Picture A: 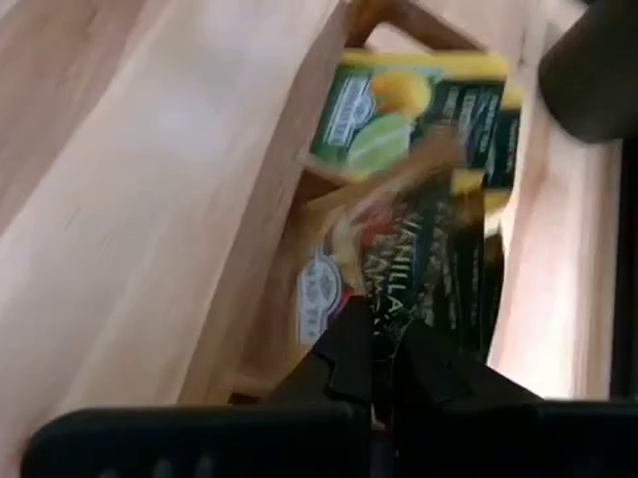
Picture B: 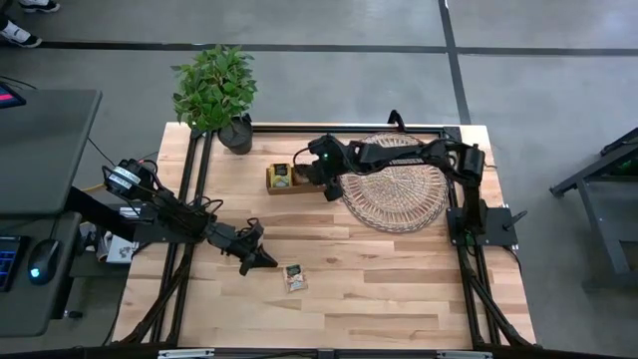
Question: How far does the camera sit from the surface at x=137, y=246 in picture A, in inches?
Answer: Approx. 6.8 inches.

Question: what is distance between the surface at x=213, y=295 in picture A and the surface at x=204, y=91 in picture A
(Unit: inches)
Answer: Approx. 3.7 inches.

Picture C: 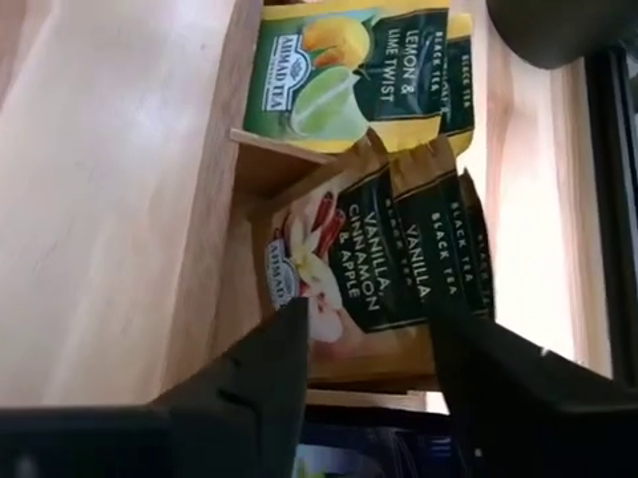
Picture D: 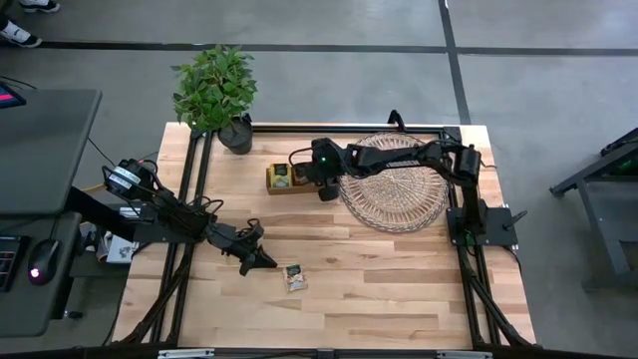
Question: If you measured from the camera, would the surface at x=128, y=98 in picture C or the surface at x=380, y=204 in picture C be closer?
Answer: The surface at x=380, y=204 in picture C.

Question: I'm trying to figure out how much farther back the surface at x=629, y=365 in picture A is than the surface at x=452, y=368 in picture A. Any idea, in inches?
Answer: Approx. 7.5 inches.

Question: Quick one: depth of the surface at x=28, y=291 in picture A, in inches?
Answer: Approx. 6.1 inches.

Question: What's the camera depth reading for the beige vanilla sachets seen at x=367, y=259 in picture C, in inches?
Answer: Approx. 5.0 inches.

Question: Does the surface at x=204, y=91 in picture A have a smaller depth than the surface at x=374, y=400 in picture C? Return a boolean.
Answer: False

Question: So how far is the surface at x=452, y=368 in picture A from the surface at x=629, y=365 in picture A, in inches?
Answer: Approx. 10.3 inches.

